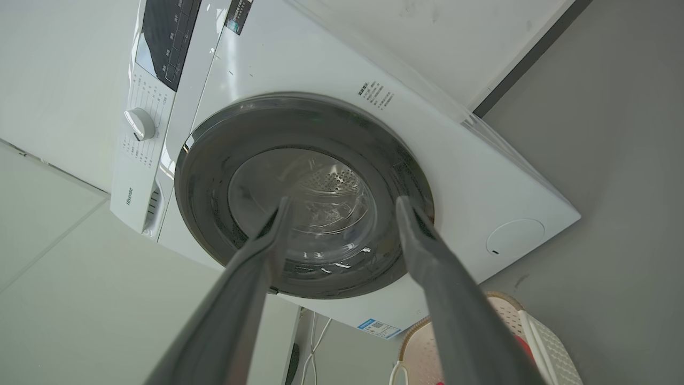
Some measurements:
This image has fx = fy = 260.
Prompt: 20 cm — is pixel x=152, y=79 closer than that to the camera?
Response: no

